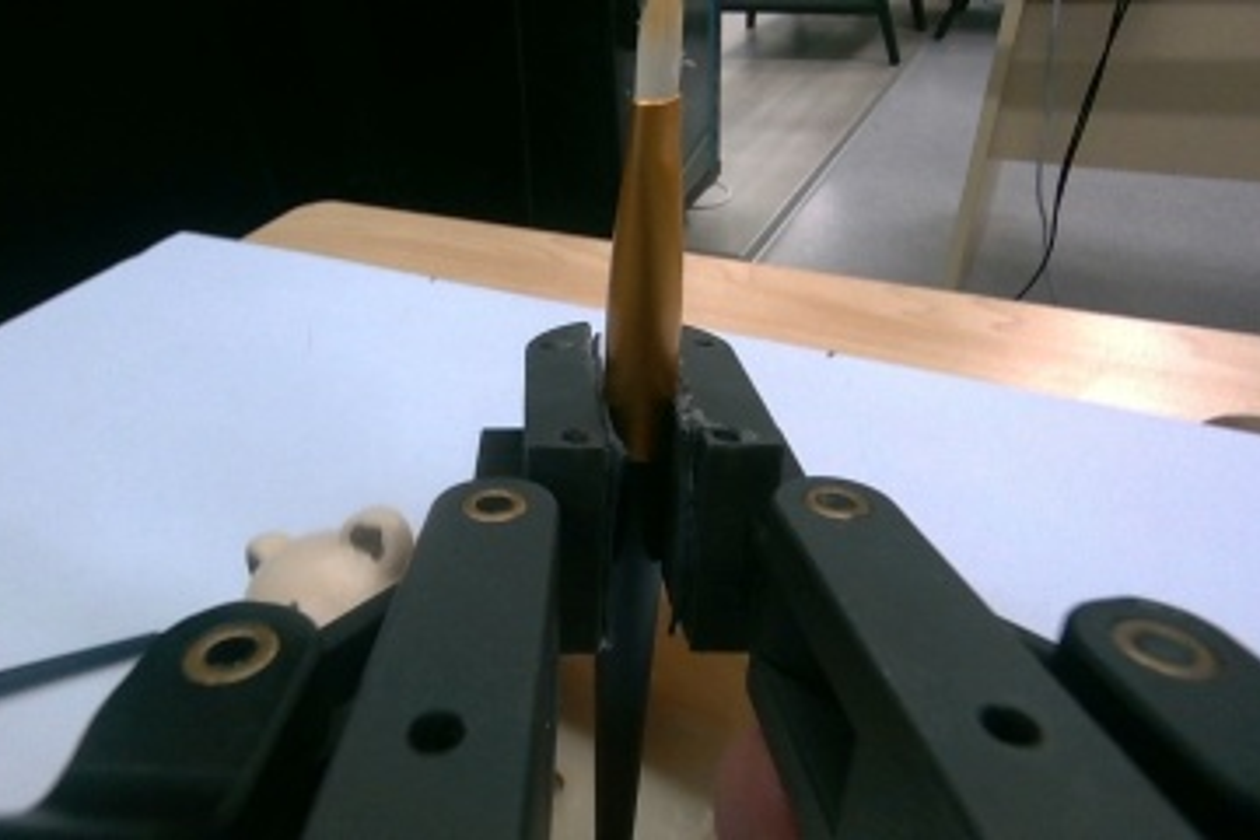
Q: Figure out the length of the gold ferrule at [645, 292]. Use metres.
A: 0.042 metres
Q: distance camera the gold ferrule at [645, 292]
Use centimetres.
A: 9.0 centimetres
